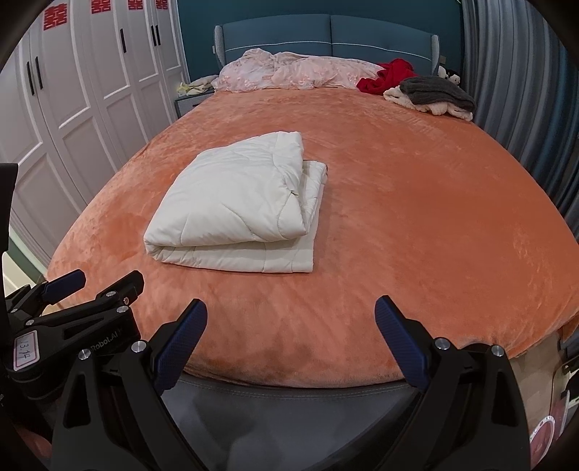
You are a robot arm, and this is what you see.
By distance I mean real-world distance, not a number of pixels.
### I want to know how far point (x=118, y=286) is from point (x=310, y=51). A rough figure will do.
Approximately 195cm

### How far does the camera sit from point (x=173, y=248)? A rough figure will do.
Approximately 30cm

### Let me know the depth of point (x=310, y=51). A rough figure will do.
Approximately 133cm

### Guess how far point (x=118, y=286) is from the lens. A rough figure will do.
Approximately 11cm

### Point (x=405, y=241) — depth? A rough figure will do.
Approximately 33cm

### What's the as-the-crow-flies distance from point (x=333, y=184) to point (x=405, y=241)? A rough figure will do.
Approximately 19cm

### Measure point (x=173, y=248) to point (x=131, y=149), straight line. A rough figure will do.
Approximately 150cm

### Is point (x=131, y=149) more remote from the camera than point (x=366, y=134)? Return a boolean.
True

